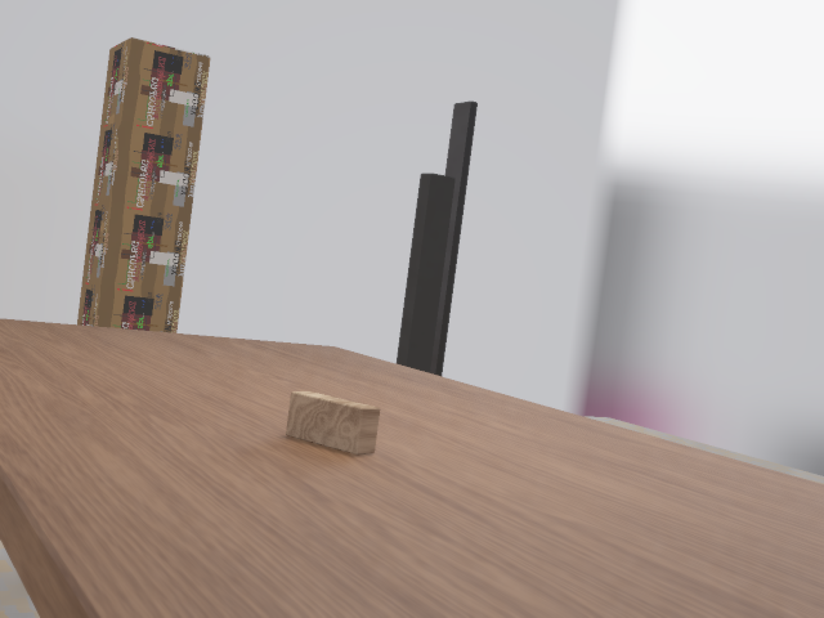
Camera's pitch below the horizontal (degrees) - 2°
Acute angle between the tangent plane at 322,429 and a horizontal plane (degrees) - 90°
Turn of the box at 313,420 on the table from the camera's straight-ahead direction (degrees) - 54°
